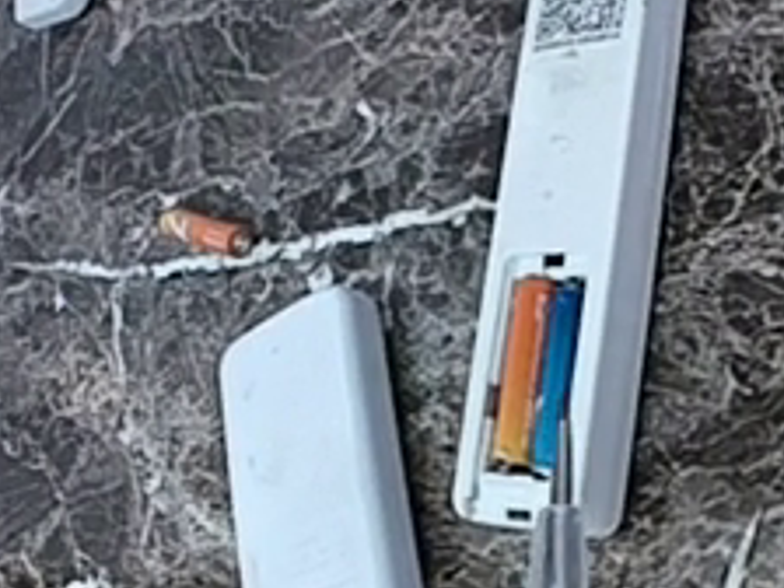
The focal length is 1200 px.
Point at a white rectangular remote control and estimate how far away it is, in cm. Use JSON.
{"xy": [579, 204], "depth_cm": 26.5}
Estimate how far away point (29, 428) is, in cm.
43.0
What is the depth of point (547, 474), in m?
0.261
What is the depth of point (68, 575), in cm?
39.8
